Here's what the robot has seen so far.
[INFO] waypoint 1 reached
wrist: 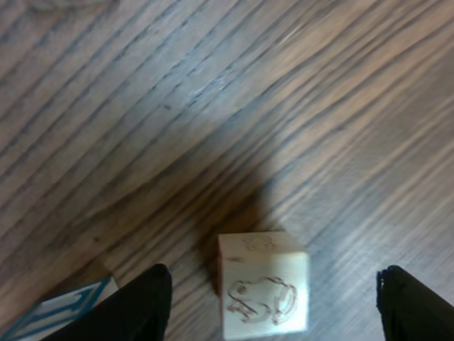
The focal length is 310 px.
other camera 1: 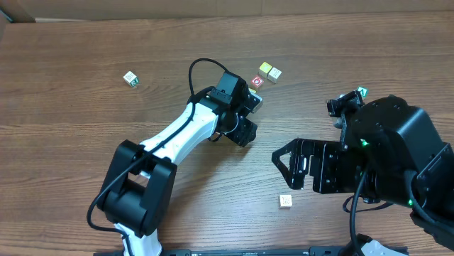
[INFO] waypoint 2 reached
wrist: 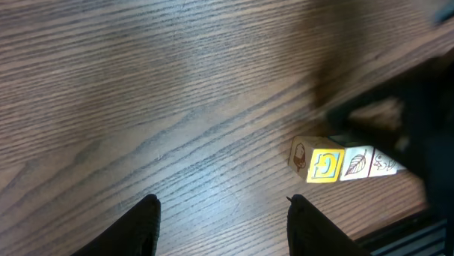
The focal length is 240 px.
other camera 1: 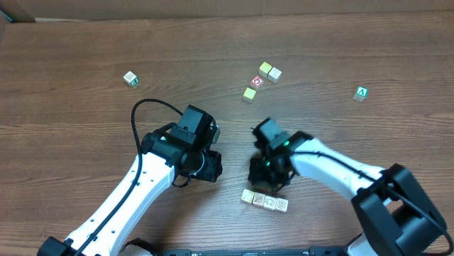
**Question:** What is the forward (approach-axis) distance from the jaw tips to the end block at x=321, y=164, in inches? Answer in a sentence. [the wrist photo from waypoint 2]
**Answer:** Along the gripper's pointing direction, the end block at x=321, y=164 lies ahead of the fingertips by 3.5 in.

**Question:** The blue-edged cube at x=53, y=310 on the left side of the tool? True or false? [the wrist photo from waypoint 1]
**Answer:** true

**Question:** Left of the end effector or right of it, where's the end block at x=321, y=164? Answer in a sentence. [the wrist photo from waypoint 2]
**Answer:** The side of the gripper that the end block at x=321, y=164 is on is the right.

